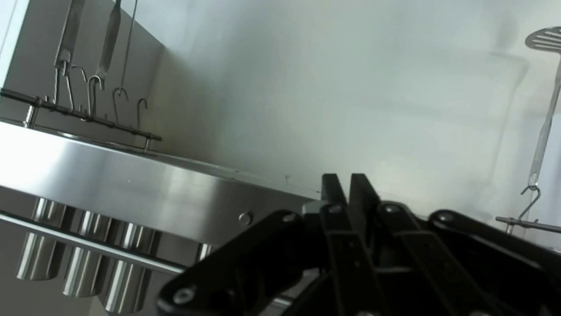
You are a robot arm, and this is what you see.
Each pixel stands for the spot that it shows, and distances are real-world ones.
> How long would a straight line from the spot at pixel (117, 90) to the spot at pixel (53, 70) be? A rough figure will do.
10 centimeters
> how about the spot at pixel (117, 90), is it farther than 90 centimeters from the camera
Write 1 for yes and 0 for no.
0
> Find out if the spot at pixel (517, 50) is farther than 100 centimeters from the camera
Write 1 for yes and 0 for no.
0
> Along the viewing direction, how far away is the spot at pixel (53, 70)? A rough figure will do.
51 centimeters
